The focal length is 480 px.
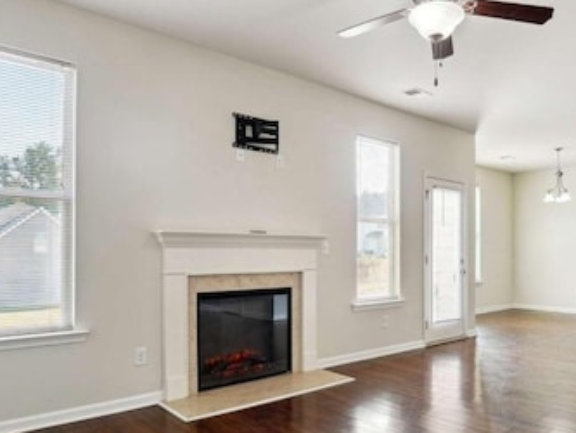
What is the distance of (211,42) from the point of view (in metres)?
4.19

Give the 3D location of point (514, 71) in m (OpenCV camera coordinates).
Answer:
(2.14, -1.34, 4.42)

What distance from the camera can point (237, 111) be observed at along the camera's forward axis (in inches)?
176

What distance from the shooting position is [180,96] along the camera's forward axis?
4157mm

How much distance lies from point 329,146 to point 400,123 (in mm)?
1233

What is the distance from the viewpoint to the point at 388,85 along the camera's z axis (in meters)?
4.96

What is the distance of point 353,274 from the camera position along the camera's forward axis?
5179 millimetres

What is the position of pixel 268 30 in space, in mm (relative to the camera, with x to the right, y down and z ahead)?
(-116, -1416, 3913)

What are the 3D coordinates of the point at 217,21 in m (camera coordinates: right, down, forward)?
(-0.49, -1.43, 3.82)

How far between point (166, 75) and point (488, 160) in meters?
6.47

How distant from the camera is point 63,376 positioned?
138 inches

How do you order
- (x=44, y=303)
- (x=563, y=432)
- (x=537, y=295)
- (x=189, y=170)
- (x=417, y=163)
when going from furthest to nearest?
(x=537, y=295)
(x=417, y=163)
(x=189, y=170)
(x=44, y=303)
(x=563, y=432)

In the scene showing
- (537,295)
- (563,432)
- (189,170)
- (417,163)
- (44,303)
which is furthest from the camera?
(537,295)

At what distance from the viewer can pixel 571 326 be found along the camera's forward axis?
7.09 metres

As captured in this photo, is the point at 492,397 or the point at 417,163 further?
the point at 417,163

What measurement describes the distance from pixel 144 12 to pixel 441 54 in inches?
84.5

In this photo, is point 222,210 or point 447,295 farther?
point 447,295

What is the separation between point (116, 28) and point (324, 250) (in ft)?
8.45

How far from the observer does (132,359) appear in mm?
3784

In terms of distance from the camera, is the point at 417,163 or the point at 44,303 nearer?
the point at 44,303

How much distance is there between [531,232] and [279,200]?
701 cm

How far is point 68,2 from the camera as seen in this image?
12.2 feet

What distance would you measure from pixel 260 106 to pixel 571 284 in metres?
7.39
